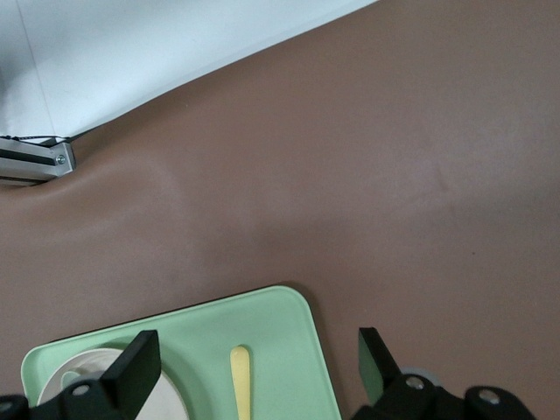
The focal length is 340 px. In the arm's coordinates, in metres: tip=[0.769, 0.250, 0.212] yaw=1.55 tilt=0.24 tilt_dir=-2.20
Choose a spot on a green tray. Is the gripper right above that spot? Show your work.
Green tray: at (269, 319)
Going straight down, the gripper lands at: (309, 268)
Error right in the image ≈ -0.046 m
Error up in the image ≈ -0.057 m
Image right, in the arm's axes = (cos(yaw), sin(yaw)) = (cos(1.55), sin(1.55)) = (0.021, 1.000)
Image up, in the arm's axes = (-sin(yaw), cos(yaw)) = (-1.000, 0.021)
Move = error right × image right + error up × image up = -0.046 × (0.021, 1.000) + (-0.057) × (-1.000, 0.021) = (0.056, -0.047) m
New position = tip + move = (0.769, 0.250) + (0.056, -0.047) = (0.825, 0.203) m
Distance to move = √(0.056² + (-0.047)²) = 0.073 m
Lined up (within 0.02 m)? 0.073 ≥ 0.02, so no
